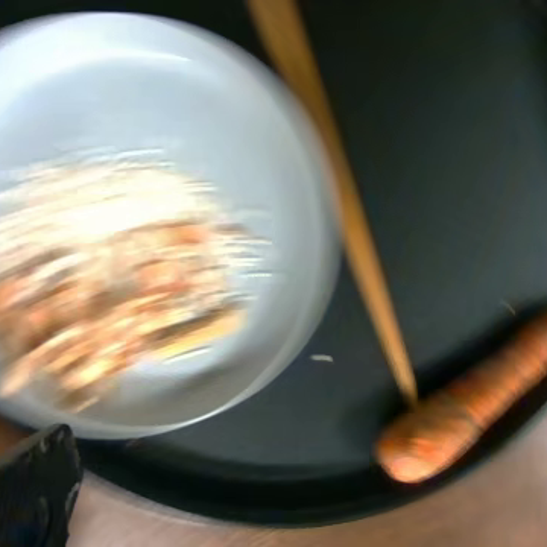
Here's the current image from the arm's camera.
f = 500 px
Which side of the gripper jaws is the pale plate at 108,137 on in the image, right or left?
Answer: Left.
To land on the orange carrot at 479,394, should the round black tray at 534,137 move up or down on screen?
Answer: Down.
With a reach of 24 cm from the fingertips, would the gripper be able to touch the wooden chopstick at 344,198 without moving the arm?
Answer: Yep.
